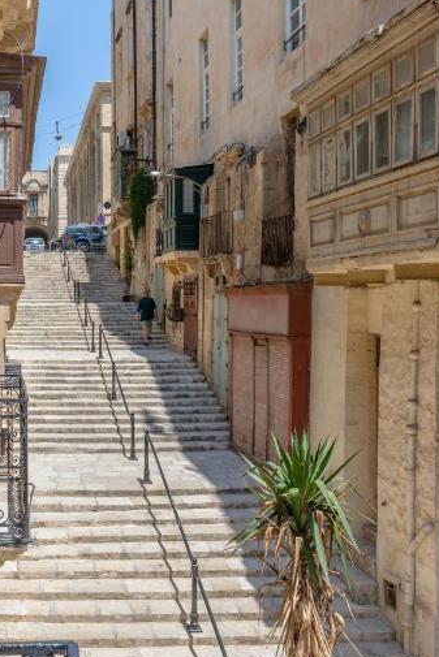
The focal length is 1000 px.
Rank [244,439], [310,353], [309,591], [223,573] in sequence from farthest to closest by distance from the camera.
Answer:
[244,439], [310,353], [223,573], [309,591]

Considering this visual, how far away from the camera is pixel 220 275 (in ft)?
72.3

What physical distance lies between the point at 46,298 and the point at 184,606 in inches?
771

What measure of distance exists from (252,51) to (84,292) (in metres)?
15.7

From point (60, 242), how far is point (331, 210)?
138 feet

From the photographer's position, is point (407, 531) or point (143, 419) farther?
point (143, 419)

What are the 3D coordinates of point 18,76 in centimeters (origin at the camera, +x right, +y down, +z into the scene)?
(-312, -394, 1564)

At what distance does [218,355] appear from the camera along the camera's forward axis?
22.2 meters

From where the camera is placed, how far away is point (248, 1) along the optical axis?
66.2 feet

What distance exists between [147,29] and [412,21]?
24853 millimetres

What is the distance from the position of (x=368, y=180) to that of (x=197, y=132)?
14.7 metres

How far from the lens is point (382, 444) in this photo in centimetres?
1283

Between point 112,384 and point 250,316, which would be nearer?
point 250,316

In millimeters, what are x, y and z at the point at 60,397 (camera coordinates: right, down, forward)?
(-3252, 1411, 20712)

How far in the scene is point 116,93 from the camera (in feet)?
144

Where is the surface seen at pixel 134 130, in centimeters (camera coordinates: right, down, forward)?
(-304, -714, 3601)

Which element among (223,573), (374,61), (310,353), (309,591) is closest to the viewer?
(309,591)

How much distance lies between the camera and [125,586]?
516 inches

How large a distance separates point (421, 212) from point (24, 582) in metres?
7.05

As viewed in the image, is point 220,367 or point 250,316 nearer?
point 250,316

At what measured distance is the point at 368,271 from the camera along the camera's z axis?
42.8 feet

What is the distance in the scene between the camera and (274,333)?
54.8 feet

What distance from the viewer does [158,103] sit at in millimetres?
31224
